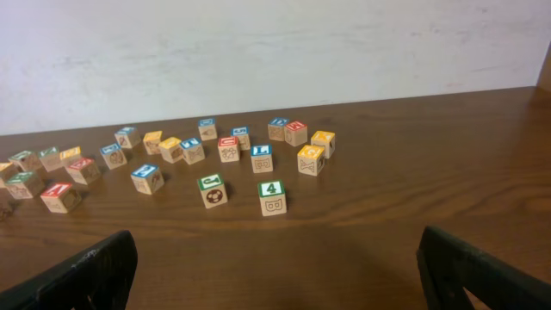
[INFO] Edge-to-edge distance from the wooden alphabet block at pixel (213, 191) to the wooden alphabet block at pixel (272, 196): 4.6 centimetres
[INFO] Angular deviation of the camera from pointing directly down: 58 degrees
